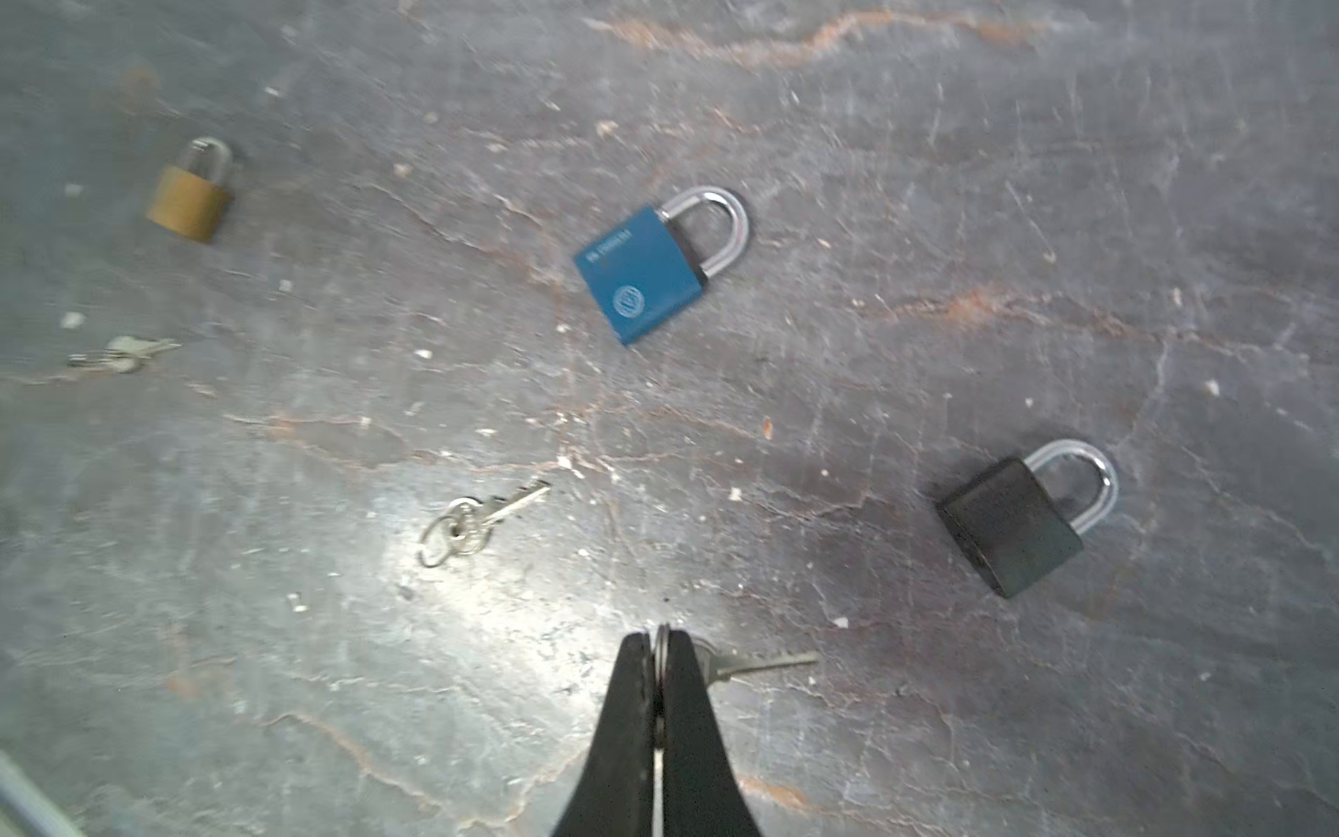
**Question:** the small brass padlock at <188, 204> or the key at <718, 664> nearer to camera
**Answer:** key

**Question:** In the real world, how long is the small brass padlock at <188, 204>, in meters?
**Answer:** 0.045

